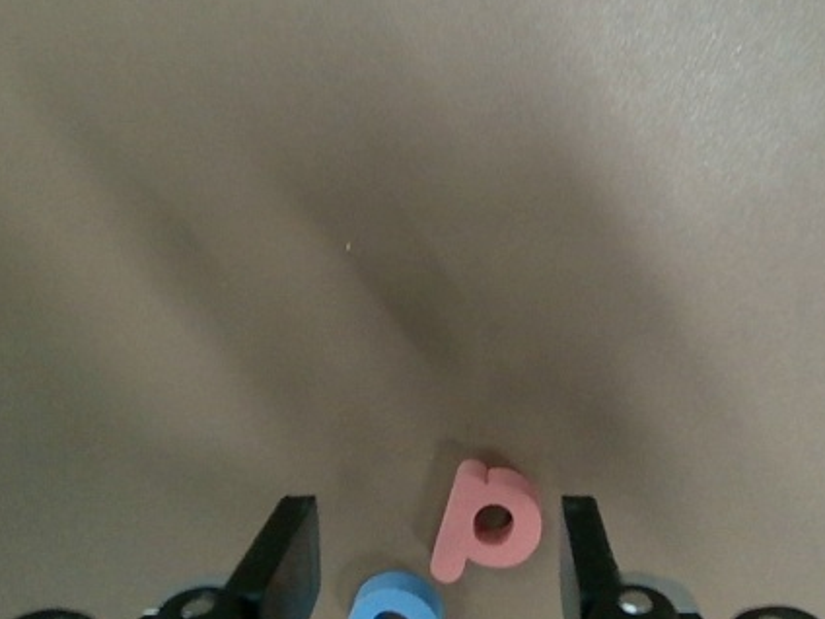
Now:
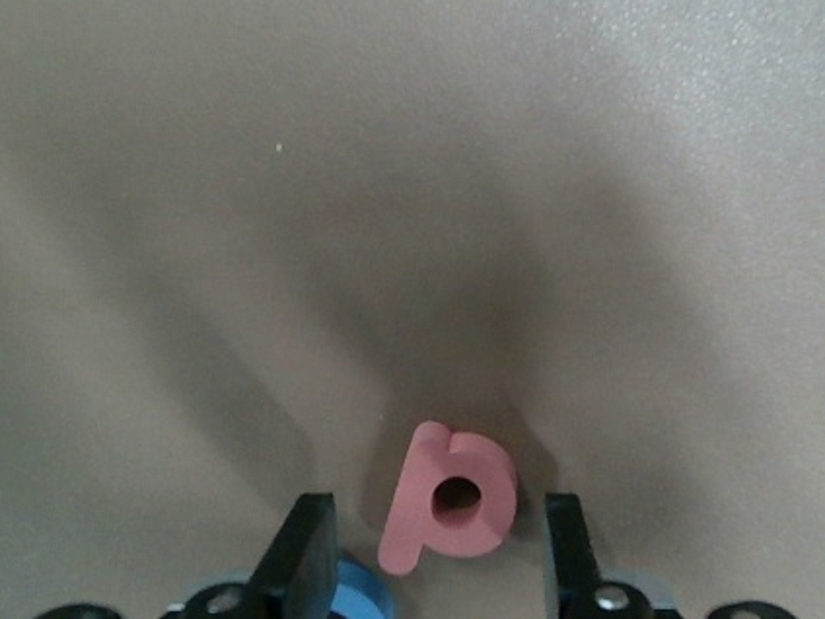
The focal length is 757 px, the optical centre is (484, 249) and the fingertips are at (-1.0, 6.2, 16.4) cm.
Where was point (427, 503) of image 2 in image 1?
[470, 524]
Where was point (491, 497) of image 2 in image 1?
[521, 520]
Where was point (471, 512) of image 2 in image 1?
[506, 532]
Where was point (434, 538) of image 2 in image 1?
[476, 552]
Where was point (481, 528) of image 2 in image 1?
[514, 545]
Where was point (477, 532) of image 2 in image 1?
[511, 548]
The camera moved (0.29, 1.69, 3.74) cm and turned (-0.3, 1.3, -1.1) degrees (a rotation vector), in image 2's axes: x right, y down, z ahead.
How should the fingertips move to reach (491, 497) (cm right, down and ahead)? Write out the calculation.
Match in image 1: (521, 520)
Lens distortion: small
Without the rotation = (521, 520) rotated by (0.3, -1.3, 1.1) degrees = (499, 516)
Disparity in y = 516 - 497 = 19 px
Pixels from centre = 516 - 249 = 267 px
Depth = (focal length · move down - pixels from centre · move ahead) / disparity = (757 · 1.69 - 267 · 3.74) / 19 = (1279.33 - 998.58) / 19 = 280.75 / 19 = 14.8 cm
Right of the camera = (x - centre x) · depth / focal length = (491 - 484) · 14.8 / 757 = 0.1 cm
Down from the camera = (y - centre y) · depth / focal length = (497 - 249) · 14.8 / 757 = 4.8 cm
Offset = (right, down, depth) - fingertips = (0.1, 4.8, 14.8) - (-1.0, 6.2, 16.4) = (1.1, -1.4, -1.6) cm
Between the fingers? maybe
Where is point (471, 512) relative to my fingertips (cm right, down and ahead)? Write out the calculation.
Match in image 1: (506, 532)
Lens distortion: small
Without the rotation = (506, 532) rotated by (0.3, -1.3, 1.1) degrees = (483, 528)
Disparity in y = 528 - 512 = 16 px
Pixels from centre = 528 - 249 = 279 px
Depth = (focal length · move down - pixels from centre · move ahead) / disparity = (757 · 1.69 - 279 · 3.74) / 16 = (1279.33 - 1043.46) / 16 = 235.87 / 16 = 14.7 cm
Right of the camera = (x - centre x) · depth / focal length = (471 - 484) · 14.7 / 757 = -0.3 cm
Down from the camera = (y - centre y) · depth / focal length = (512 - 249) · 14.7 / 757 = 5.1 cm
Offset = (right, down, depth) - fingertips = (-0.3, 5.1, 14.7) - (-1.0, 6.2, 16.4) = (0.7, -1.1, -1.7) cm
Between the fingers? maybe
